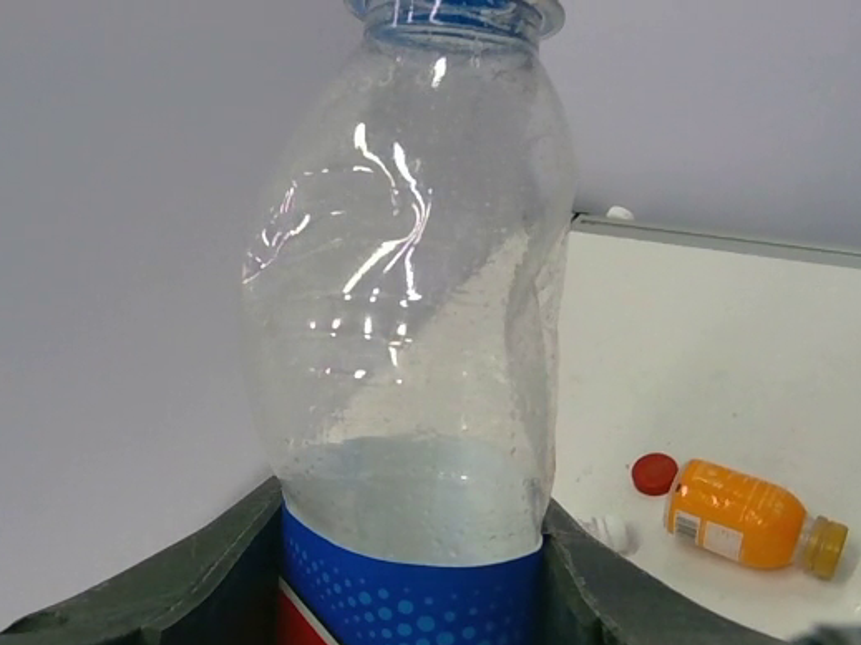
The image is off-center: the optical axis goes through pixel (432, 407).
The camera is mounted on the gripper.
Taking the camera as the origin, where is the bottle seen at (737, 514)? Express it as x, y, z in centimetres along x right, y down, z forward. (21.8, 7.7, 51.1)
I need the 3D location of the blue Pepsi label in the camera's coordinate frame (x right, y down, z forward). What is it in centimetres? (-0.4, 2.9, 9.0)
